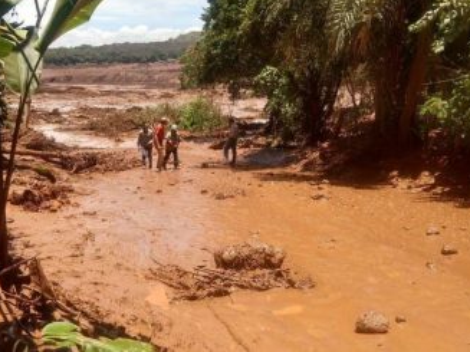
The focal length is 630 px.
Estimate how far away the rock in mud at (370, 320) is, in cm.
554.3
